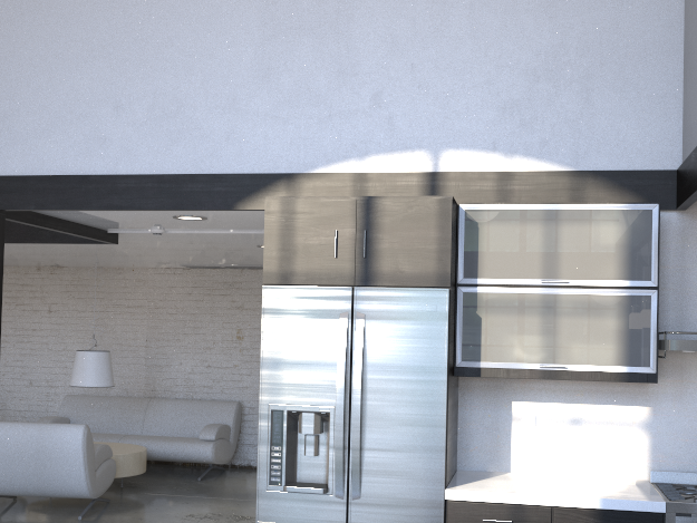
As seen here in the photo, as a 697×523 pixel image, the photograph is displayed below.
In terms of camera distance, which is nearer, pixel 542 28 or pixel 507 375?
pixel 507 375

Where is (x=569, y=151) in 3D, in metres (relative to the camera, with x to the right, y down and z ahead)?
(1.10, -0.55, 4.98)

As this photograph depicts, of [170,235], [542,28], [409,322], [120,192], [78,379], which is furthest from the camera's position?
[78,379]

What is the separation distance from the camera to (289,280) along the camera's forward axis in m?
4.56

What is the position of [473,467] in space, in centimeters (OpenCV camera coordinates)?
(63, 104, 495)

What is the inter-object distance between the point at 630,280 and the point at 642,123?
870 mm

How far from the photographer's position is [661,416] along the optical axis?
15.8 feet

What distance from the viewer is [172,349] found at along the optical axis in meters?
11.5

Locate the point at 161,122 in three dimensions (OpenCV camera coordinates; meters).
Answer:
(-1.02, -0.76, 5.39)

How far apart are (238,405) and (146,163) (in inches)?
237

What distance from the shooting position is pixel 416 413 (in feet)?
14.2

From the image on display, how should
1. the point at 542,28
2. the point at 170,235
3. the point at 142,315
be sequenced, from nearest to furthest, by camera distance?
the point at 542,28
the point at 170,235
the point at 142,315

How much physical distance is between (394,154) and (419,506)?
72.1 inches

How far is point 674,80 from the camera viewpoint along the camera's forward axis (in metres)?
4.91

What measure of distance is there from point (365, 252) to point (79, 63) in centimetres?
215

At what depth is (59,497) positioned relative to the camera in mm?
8885

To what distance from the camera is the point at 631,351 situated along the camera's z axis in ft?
14.8

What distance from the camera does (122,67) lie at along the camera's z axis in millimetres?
5458

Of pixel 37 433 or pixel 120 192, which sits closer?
pixel 120 192

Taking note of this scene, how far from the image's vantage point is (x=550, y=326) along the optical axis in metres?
4.59

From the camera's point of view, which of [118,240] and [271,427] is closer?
[271,427]

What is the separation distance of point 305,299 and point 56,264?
766 centimetres

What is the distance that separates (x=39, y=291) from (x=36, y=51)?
6.74 meters
